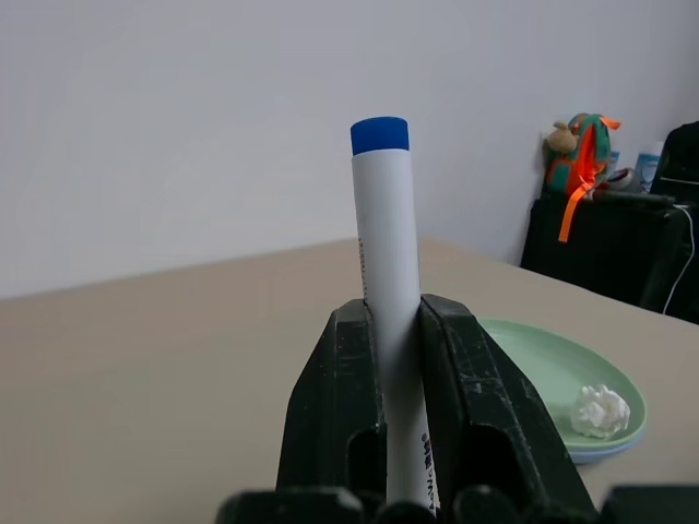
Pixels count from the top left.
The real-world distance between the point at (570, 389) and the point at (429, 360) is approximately 0.378 m.
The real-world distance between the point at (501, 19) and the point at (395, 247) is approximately 0.984 m.
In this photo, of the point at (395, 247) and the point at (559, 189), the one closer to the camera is the point at (395, 247).
